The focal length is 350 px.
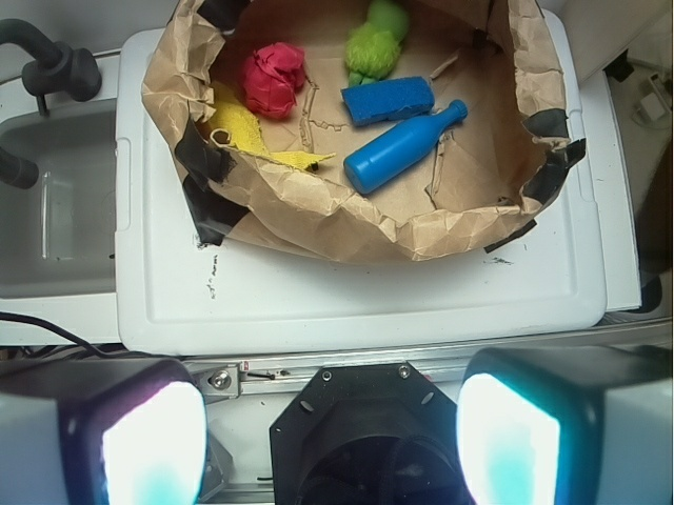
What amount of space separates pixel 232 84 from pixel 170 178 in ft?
0.304

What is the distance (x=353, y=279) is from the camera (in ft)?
0.899

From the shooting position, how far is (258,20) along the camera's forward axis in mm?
267

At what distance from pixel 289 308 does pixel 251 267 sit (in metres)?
0.044

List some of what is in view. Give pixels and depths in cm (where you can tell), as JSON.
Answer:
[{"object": "red crumpled cloth", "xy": [274, 79]}, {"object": "blue bottle", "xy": [399, 147]}, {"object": "white table", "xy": [349, 299]}, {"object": "flat blue sponge", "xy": [387, 101], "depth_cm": 27.1}, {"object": "crumpled paper bowl", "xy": [349, 226]}, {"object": "green plush toy", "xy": [376, 41], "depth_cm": 26.3}]

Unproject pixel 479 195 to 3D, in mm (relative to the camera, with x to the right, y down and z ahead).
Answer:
(128, -50, 276)

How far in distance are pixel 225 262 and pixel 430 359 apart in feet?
0.584

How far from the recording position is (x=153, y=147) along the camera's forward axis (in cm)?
28.1

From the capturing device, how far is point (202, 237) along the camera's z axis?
0.272 m

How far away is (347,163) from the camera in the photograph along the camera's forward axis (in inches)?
10.36

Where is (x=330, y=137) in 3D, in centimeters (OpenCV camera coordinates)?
(0.8, -9.9, 28.4)

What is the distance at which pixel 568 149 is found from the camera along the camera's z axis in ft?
0.569

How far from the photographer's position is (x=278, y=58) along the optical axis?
252 mm

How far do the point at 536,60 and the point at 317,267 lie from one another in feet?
0.641

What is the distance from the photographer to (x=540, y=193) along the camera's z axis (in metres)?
0.180
